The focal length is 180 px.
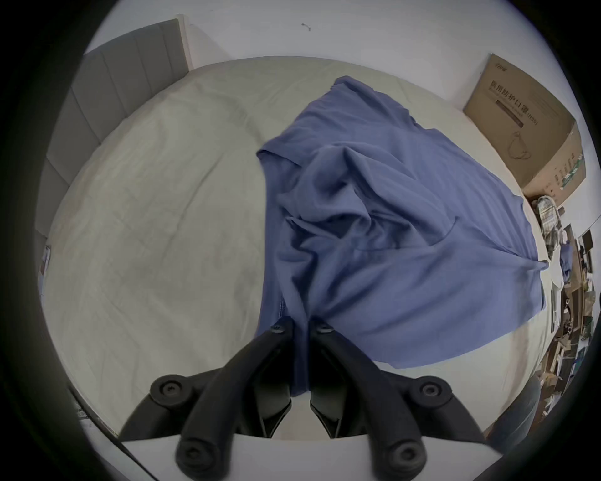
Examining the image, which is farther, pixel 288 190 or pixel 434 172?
pixel 434 172

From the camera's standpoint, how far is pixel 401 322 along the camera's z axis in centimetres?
11.7

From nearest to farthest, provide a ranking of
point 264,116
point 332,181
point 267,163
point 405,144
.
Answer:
point 332,181 < point 267,163 < point 405,144 < point 264,116

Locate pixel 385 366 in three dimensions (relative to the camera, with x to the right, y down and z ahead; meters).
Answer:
(0.067, 0.098, 0.106)

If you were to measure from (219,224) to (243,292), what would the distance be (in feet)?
0.201

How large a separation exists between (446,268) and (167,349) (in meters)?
0.250

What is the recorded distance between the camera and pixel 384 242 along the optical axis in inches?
5.35

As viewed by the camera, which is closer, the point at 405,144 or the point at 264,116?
the point at 405,144

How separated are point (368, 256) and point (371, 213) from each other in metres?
0.036

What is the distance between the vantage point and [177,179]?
16.1cm

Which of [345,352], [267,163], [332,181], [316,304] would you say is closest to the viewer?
[345,352]

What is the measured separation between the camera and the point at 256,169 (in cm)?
16.9

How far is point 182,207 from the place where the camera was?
0.146m

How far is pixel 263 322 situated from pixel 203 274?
0.058 m

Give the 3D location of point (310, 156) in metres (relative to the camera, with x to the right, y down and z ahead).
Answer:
(0.010, -0.083, 0.163)

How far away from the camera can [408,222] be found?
0.444 ft

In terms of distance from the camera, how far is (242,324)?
0.364 feet

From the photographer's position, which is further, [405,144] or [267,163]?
[405,144]

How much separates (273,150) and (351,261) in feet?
0.435

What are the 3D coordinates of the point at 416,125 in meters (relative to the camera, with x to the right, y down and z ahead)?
(0.203, -0.204, 0.226)

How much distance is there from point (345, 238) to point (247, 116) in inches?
9.24

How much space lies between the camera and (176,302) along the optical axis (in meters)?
0.111

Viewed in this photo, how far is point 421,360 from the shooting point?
0.347ft
